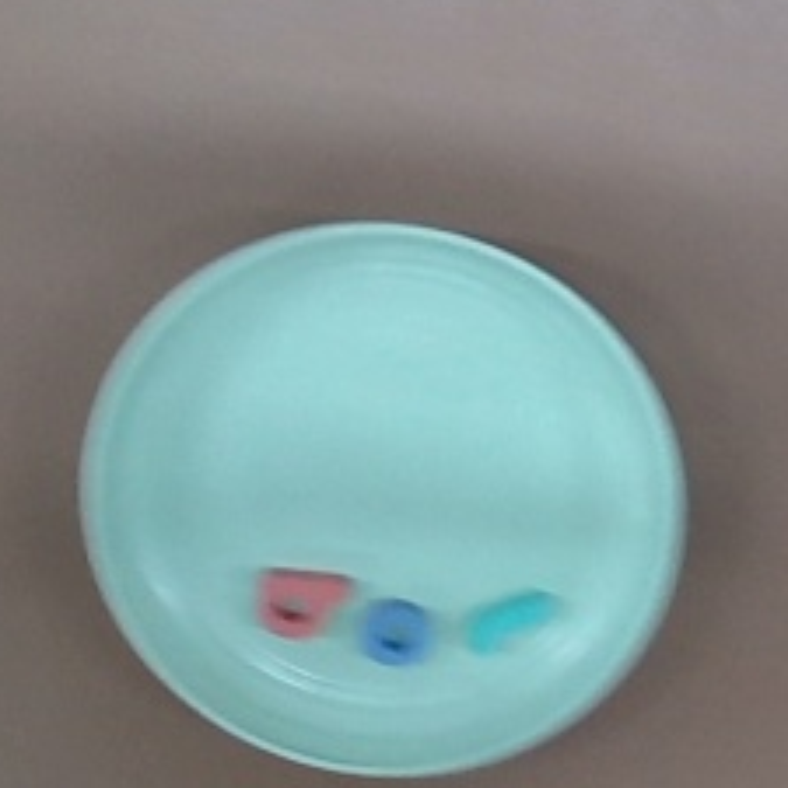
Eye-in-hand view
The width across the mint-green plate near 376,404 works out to 200 mm.
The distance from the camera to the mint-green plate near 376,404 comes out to 464 mm.
